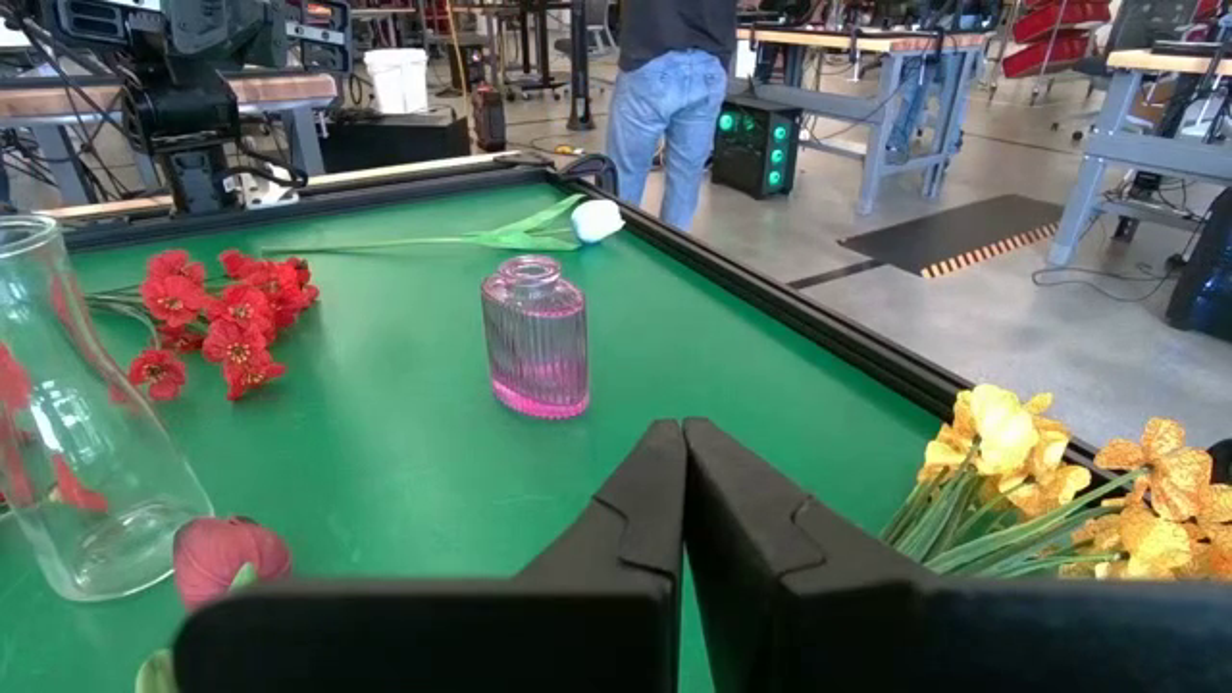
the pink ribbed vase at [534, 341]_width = 5.7 centimeters
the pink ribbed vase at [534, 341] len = 9.3 centimeters
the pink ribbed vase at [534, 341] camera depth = 34.0 centimeters
